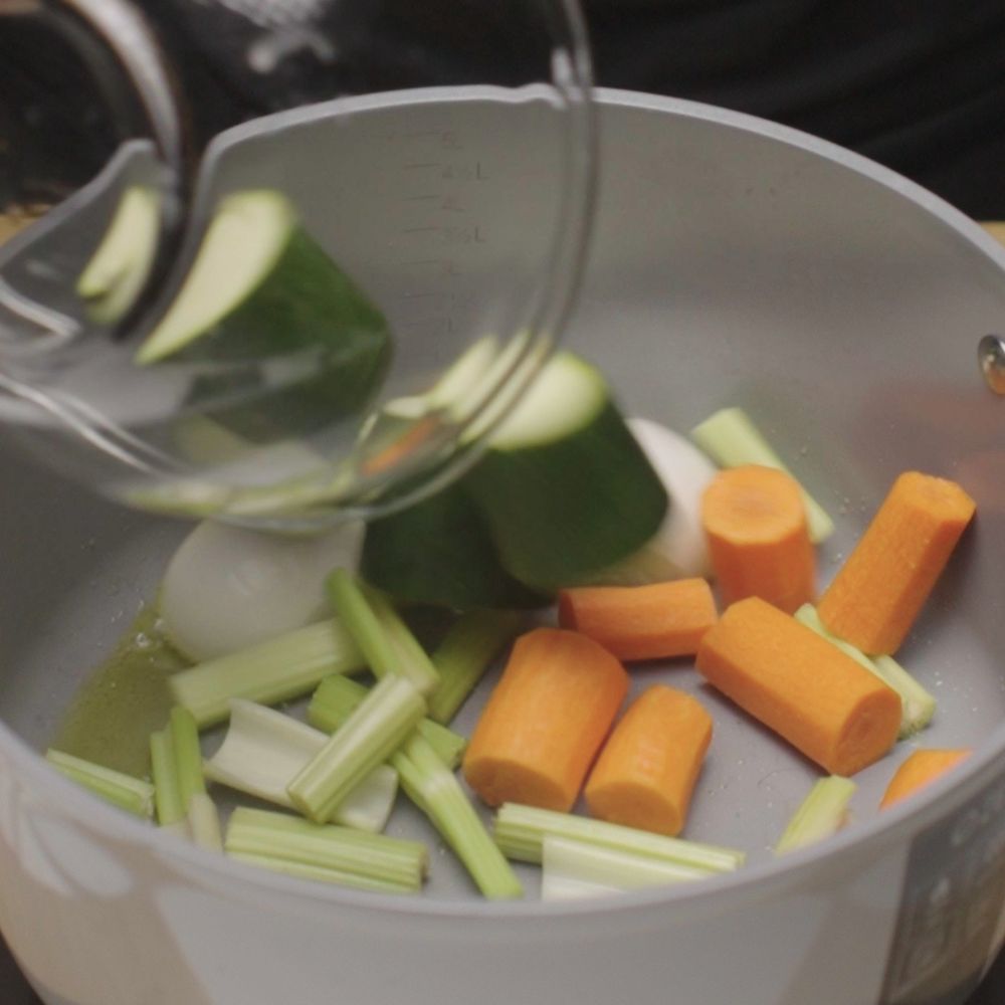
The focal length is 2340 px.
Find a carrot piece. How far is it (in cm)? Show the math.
Position in the image: (801, 685)
Endpoints: (715, 625), (889, 748)
Size in the image = sqrt((889 - 715)^2 + (748 - 625)^2) = 213 px
Actual size: about 5.6 cm
Distance from the camera = focal length * actual size / size in the image = 2340 * 5.6 / 213 = 61.5 cm
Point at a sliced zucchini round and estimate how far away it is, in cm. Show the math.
Position in the image: (271, 325)
Endpoints: (213, 216), (326, 423)
Size in the image = sqrt((326 - 213)^2 + (423 - 216)^2) = 236 px
Actual size: about 5.4 cm
Distance from the camera = focal length * actual size / size in the image = 2340 * 5.4 / 236 = 53.5 cm
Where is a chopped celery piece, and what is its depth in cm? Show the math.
Position in the image: (602, 833)
Endpoints: (495, 823), (745, 859)
Size in the image = sqrt((745 - 495)^2 + (859 - 823)^2) = 253 px
Actual size: about 6.2 cm
Distance from the camera = focal length * actual size / size in the image = 2340 * 6.2 / 253 = 57.3 cm
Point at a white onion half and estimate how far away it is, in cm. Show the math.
Position in the image: (249, 585)
Endpoints: (161, 615), (362, 541)
Size in the image = sqrt((362 - 161)^2 + (615 - 541)^2) = 214 px
Actual size: about 5.8 cm
Distance from the camera = focal length * actual size / size in the image = 2340 * 5.8 / 214 = 63.4 cm
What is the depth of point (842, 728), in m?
0.596
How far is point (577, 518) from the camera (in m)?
0.609
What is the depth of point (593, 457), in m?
0.606
